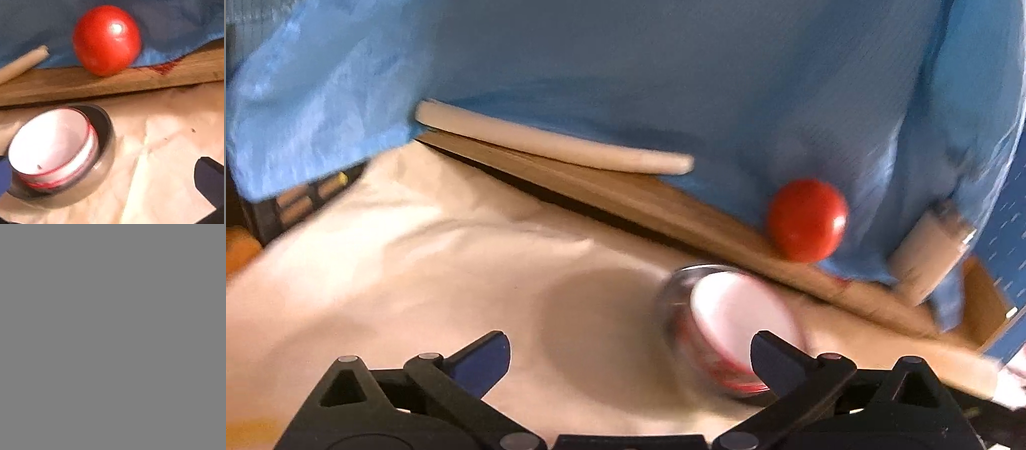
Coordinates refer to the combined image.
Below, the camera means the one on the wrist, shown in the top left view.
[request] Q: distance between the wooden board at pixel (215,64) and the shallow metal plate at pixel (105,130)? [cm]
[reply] roughly 11.9 cm
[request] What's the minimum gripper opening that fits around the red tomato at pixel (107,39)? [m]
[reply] roughly 0.068 m
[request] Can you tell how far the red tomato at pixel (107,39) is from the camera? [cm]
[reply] roughly 26.7 cm
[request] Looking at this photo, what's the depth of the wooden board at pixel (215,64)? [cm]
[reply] roughly 24.4 cm
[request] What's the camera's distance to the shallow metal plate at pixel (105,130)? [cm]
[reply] roughly 26.7 cm
